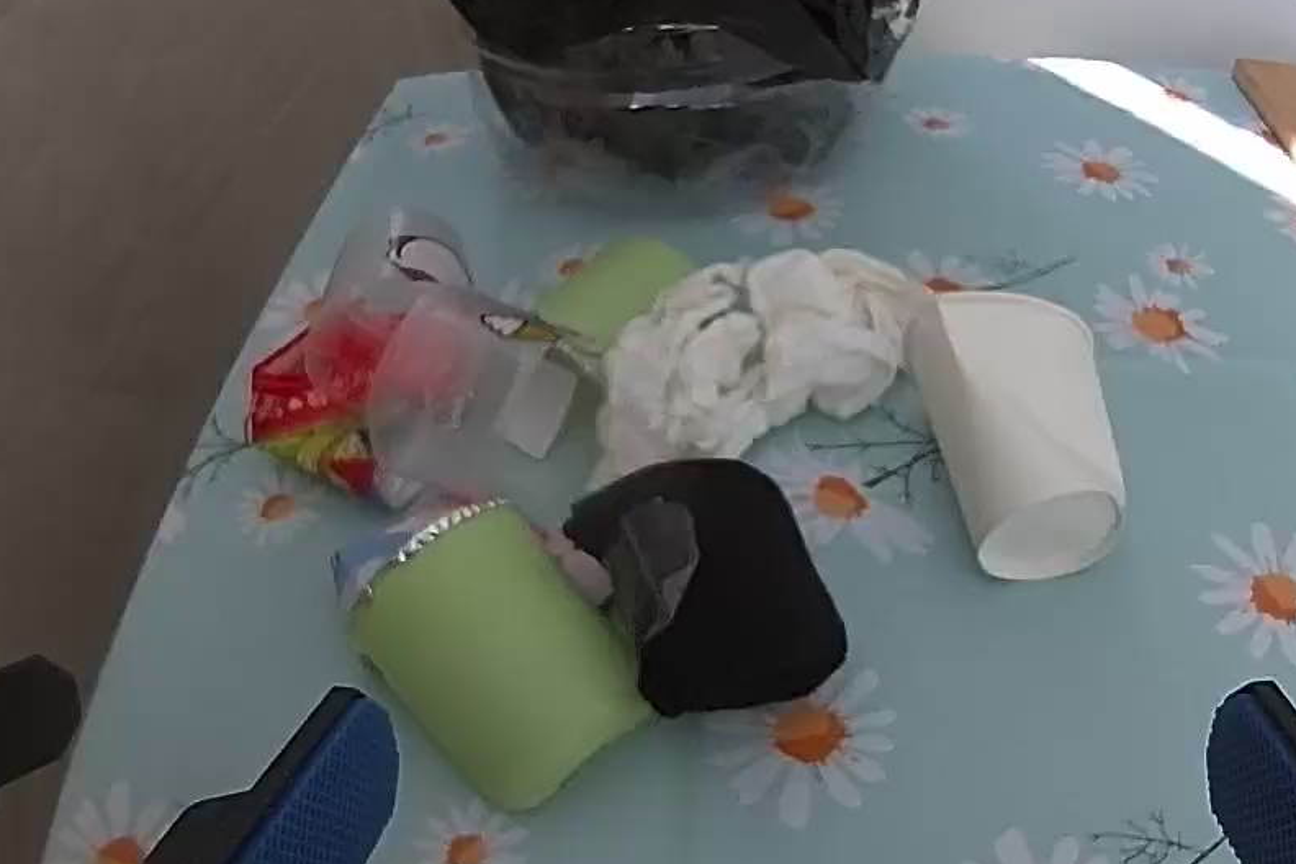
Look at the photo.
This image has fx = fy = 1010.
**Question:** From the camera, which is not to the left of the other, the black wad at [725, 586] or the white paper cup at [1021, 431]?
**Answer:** the white paper cup

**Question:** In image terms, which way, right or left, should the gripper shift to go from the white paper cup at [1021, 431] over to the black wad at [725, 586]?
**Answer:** left

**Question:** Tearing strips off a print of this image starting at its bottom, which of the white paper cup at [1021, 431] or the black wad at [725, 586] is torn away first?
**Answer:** the black wad

